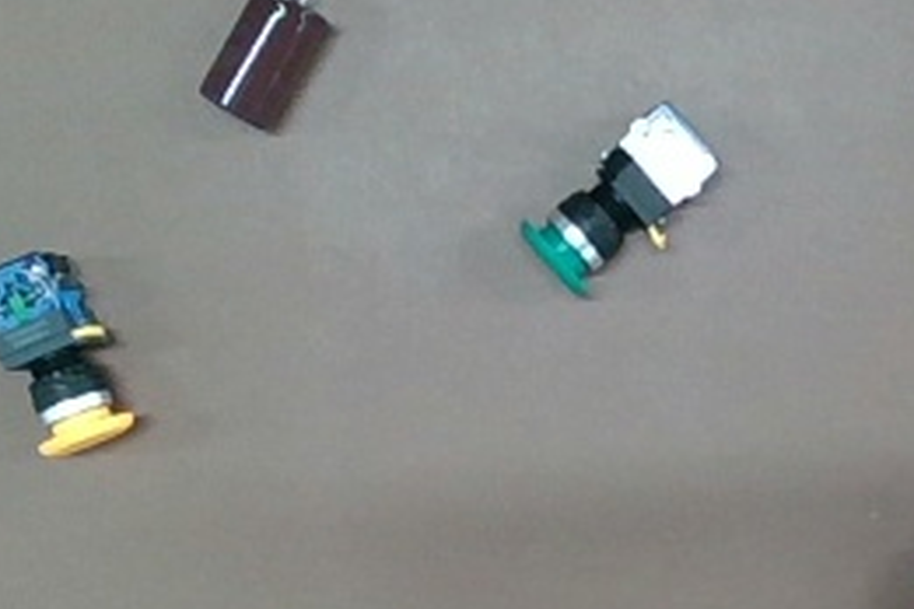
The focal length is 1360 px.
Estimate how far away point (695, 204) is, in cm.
55.4
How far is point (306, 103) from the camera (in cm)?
55.1
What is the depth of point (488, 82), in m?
0.549
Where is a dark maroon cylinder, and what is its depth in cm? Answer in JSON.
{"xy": [278, 40], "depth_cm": 52.4}
